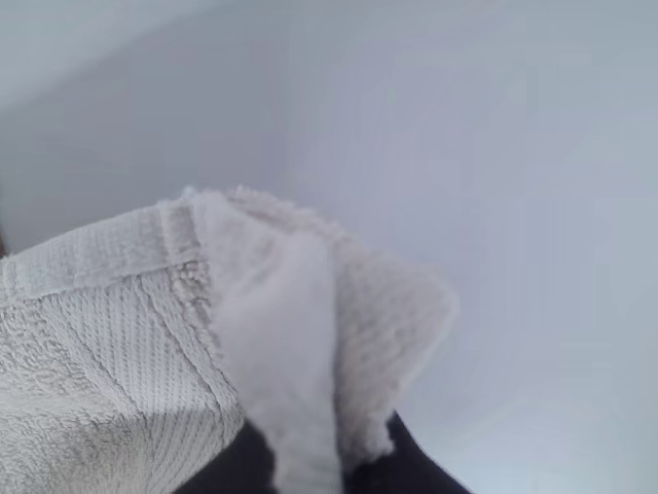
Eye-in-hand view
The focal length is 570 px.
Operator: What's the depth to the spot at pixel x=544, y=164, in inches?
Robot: 4.1 in
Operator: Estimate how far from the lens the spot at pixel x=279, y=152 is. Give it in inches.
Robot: 4.2 in
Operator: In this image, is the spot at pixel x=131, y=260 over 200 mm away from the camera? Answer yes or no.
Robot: No
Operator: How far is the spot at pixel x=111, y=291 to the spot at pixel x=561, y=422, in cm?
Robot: 10.3 cm
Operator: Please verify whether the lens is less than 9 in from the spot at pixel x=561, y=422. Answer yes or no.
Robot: Yes
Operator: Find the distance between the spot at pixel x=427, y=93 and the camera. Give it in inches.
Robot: 4.0 in
